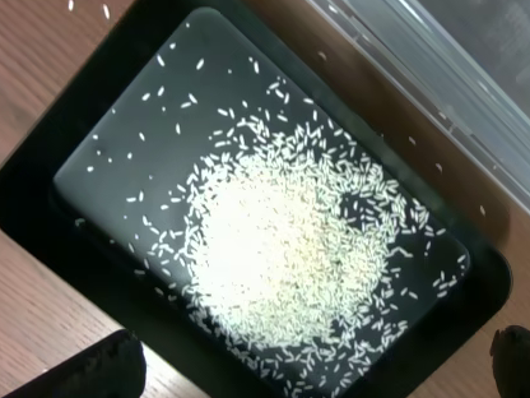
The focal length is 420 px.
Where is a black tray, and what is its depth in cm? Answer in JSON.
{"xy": [36, 213], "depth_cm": 26.2}
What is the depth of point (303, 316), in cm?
28.9
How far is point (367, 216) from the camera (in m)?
0.276
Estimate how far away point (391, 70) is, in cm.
26.1
